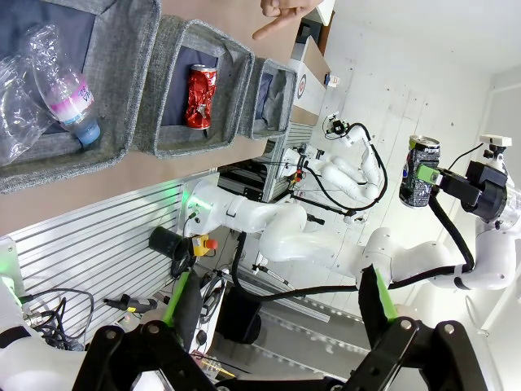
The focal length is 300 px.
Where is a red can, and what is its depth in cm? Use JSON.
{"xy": [203, 76], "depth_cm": 51.8}
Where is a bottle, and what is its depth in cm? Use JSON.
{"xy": [62, 85], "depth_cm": 25.1}
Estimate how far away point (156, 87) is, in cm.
38.2
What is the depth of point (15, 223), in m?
0.287
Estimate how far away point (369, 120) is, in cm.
332.2
